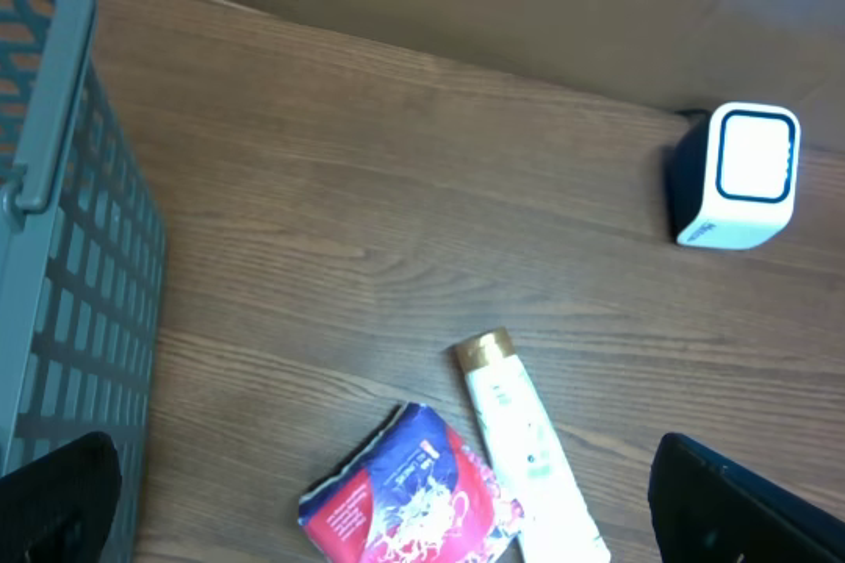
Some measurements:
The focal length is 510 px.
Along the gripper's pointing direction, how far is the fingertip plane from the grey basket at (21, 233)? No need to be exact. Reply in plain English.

About 12 cm along the axis.

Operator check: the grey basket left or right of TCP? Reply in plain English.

Confirmed: left.

